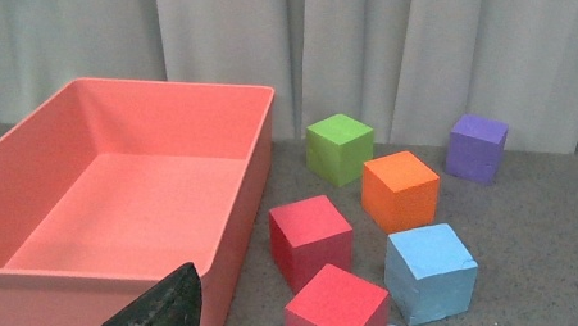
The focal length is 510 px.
Prompt: how wide the light-blue foam cube at (431, 275) is?
a) 192 millimetres
b) 87 millimetres
c) 59 millimetres
d) 130 millimetres
Response: b

Prompt: Depth check: which is nearer the camera, the light-blue foam cube at (431, 275) or the orange foam cube at (399, 188)?
a) the light-blue foam cube
b) the orange foam cube
Response: a

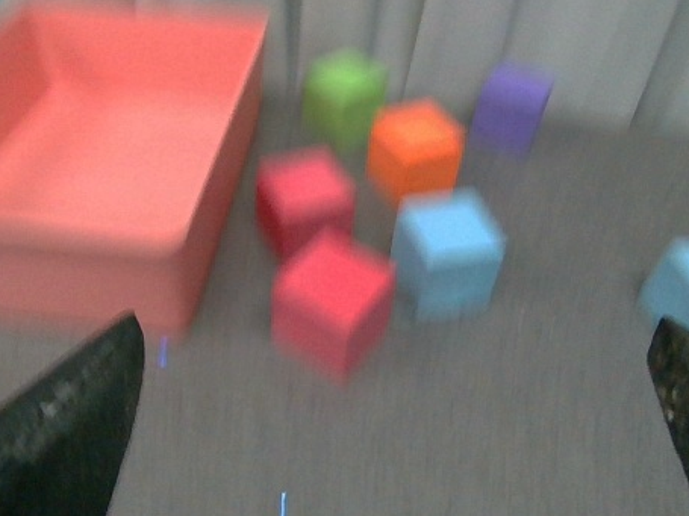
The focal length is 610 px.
Prompt: how wide the orange foam cube at (415, 155) is?
a) 375 millimetres
b) 93 millimetres
c) 187 millimetres
d) 47 millimetres
Response: b

